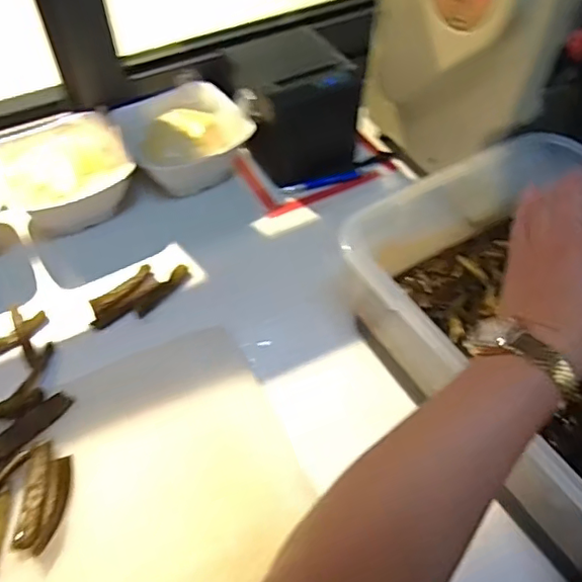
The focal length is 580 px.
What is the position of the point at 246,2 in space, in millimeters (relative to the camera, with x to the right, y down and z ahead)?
(-55, -353, 711)

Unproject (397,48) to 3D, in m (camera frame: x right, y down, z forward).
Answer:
(0.122, -0.279, 0.668)

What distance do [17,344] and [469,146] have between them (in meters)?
0.527

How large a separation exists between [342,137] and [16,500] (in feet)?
1.809

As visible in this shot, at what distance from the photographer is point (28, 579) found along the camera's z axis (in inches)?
17.37

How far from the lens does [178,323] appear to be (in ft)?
2.054

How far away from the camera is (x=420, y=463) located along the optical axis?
0.305 meters

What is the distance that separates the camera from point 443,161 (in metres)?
0.684

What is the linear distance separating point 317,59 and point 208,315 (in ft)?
1.169

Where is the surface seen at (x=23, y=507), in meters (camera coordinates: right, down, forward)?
(-0.222, 0.180, 0.472)

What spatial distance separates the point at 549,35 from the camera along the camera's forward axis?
1.680 feet

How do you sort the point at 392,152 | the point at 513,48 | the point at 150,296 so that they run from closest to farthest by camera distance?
the point at 513,48 < the point at 150,296 < the point at 392,152

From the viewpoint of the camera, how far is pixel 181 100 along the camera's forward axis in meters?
0.755

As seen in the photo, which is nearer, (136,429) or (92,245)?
(136,429)

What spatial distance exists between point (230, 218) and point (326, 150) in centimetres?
15.5

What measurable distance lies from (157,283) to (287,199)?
206mm

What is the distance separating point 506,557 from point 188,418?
0.992 ft

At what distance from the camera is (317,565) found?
266 millimetres

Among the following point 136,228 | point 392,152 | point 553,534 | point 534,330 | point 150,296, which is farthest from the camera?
point 392,152

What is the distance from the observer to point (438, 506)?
0.294 meters

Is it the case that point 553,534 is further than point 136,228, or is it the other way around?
point 136,228

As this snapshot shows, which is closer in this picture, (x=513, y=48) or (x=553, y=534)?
(x=553, y=534)

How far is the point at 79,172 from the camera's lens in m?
0.691
